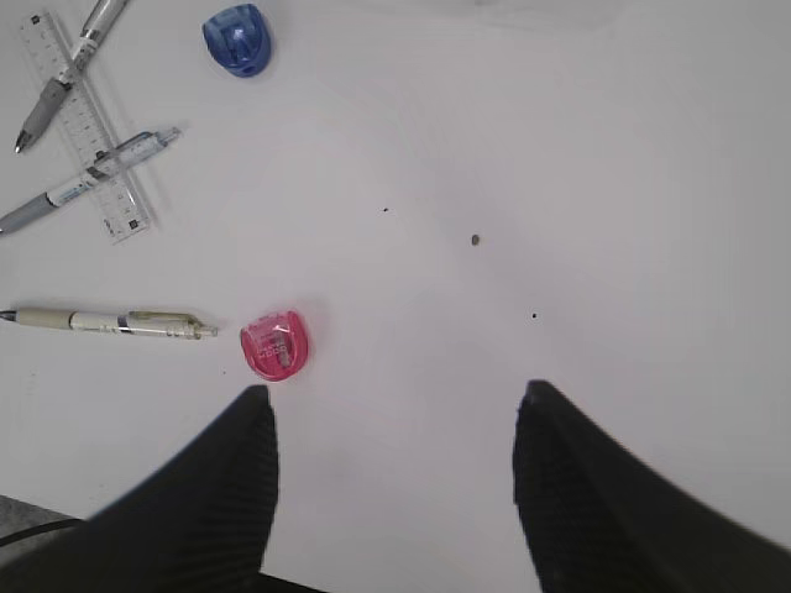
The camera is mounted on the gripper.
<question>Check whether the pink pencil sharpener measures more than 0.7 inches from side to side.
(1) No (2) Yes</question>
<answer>2</answer>
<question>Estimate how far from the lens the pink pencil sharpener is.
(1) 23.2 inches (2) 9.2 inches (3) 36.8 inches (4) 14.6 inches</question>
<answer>4</answer>
